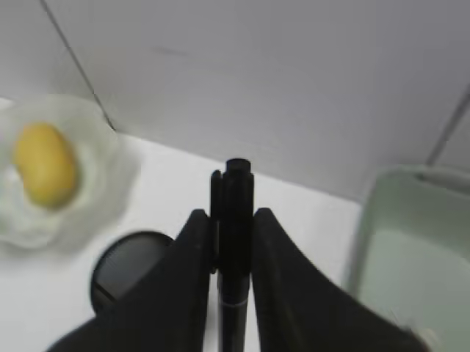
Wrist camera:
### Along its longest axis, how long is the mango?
10.4 centimetres

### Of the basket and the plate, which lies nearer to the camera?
the basket

